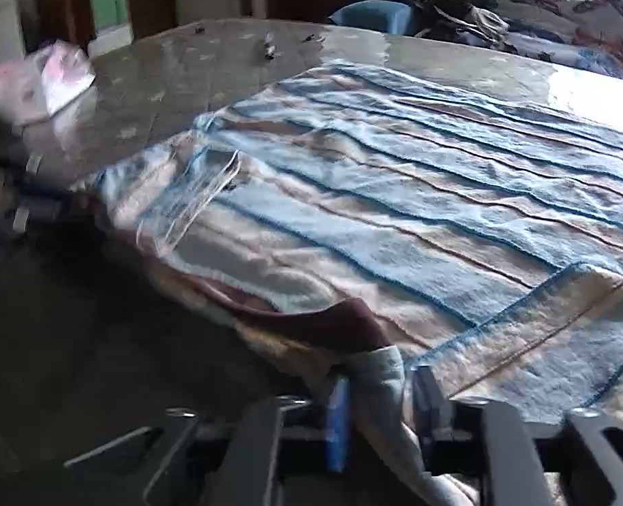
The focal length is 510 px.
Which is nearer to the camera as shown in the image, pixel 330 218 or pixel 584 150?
pixel 330 218

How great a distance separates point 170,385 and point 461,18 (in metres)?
1.701

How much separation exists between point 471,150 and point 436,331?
0.209m

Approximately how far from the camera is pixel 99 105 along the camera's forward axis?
524 millimetres

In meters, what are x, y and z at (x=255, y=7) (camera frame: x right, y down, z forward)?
(-0.366, -1.453, 2.757)

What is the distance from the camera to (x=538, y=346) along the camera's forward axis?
20.6cm

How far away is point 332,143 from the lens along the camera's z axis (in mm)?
391

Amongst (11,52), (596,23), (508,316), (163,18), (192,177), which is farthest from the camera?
(11,52)

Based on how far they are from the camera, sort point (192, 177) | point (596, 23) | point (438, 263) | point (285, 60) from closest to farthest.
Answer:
point (438, 263), point (192, 177), point (285, 60), point (596, 23)

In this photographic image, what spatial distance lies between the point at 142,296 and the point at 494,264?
0.188 meters

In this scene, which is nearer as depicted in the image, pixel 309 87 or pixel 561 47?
pixel 309 87

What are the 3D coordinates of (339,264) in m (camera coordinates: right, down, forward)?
(0.014, 0.006, 0.260)

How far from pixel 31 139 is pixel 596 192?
0.530 meters

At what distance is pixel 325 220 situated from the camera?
298mm

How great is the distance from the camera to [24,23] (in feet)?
13.015

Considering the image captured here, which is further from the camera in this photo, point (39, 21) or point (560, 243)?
point (39, 21)

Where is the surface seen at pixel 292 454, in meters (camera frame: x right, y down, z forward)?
(-0.004, 0.036, 0.087)

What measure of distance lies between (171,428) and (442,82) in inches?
19.87

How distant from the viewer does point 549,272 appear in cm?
24.5

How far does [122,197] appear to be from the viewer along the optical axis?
1.038 feet

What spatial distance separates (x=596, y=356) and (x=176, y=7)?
3541 mm

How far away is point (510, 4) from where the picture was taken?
1691 mm

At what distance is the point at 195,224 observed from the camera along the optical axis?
11.71 inches
